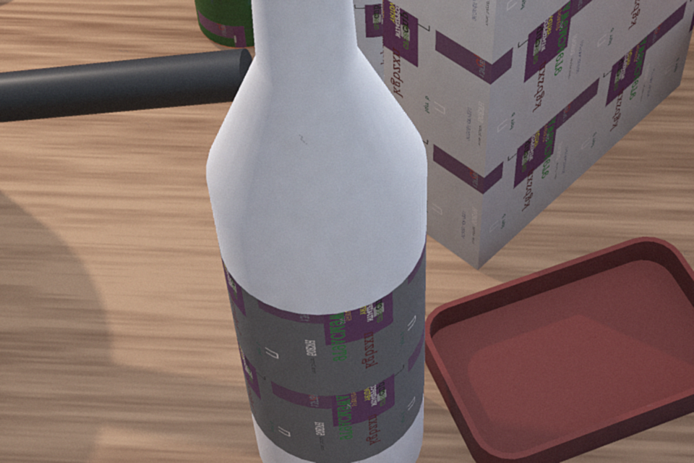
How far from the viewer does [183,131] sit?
711 millimetres

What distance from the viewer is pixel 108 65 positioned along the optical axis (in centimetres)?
55.3

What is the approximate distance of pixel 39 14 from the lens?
77.3 centimetres

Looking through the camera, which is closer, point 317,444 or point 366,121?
point 366,121

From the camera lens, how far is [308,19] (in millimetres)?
374

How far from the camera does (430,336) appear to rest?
0.61 meters

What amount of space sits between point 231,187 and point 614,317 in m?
0.26

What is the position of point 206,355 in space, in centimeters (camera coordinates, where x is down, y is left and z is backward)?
(5.9, 6.7, -62.1)

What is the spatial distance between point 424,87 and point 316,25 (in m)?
0.21

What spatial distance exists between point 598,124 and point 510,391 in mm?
149

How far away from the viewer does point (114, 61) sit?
21.90 inches

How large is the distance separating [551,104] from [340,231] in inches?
8.32

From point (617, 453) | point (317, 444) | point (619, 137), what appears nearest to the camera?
point (317, 444)

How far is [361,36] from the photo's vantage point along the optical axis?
2.068 feet

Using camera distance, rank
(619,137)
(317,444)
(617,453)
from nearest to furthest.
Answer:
(317,444) → (617,453) → (619,137)

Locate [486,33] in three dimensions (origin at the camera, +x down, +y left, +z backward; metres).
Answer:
(-0.079, -0.056, -0.522)

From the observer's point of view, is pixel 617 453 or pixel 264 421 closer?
pixel 264 421

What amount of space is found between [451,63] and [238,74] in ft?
0.30

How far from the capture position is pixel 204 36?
75.6 centimetres

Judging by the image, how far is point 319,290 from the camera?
1.444 ft

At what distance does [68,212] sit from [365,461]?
0.23 meters

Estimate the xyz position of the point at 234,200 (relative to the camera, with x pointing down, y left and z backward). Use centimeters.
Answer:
(-1.0, 3.7, -42.7)
